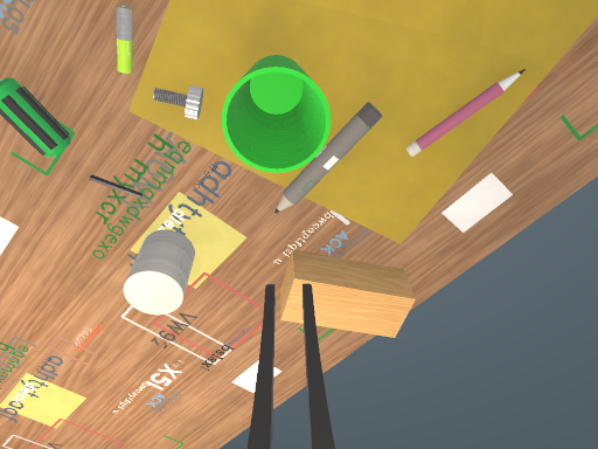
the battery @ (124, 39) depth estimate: 29.7 cm
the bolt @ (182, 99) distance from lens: 31.7 cm
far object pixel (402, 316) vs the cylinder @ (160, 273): pixel (402, 316)
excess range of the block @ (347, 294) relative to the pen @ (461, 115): 5.4 cm
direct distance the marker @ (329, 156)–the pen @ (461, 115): 10.9 cm
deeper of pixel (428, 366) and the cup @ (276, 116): pixel (428, 366)
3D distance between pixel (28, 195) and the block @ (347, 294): 30.0 cm
